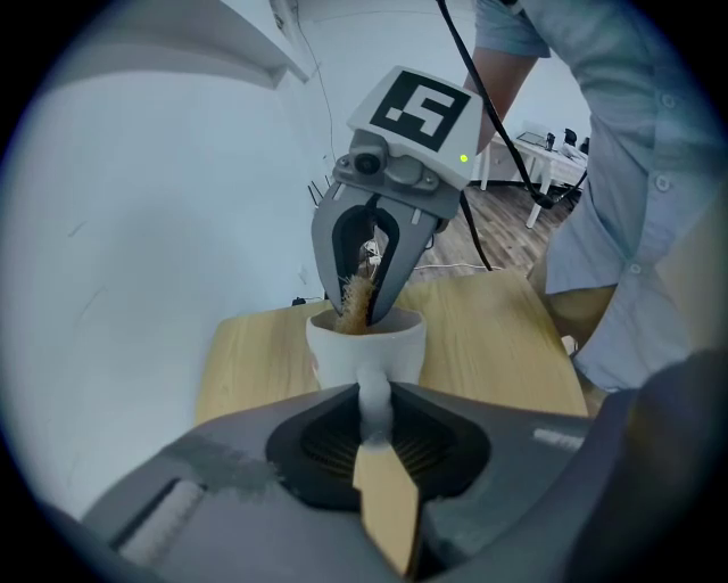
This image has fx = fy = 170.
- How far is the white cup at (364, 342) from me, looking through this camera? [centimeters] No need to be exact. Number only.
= 12
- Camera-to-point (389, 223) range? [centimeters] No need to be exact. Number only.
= 13
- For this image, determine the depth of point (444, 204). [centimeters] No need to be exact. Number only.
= 12
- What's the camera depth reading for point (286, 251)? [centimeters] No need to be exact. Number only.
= 73
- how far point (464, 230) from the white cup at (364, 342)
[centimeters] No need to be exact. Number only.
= 155
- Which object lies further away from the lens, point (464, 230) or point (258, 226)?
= point (464, 230)
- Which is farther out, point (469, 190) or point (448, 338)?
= point (469, 190)
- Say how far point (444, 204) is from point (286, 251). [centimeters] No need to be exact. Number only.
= 76
